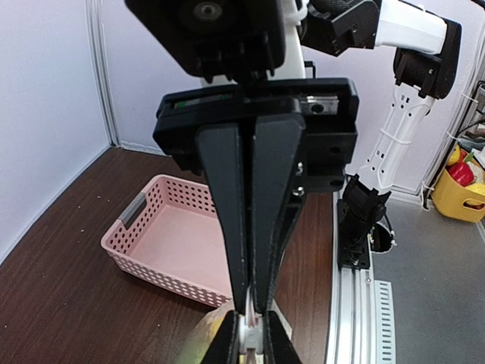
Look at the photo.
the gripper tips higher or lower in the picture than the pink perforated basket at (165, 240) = lower
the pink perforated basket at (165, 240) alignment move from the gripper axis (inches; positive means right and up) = -6.8, -8.2
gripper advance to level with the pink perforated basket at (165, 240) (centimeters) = 34.1
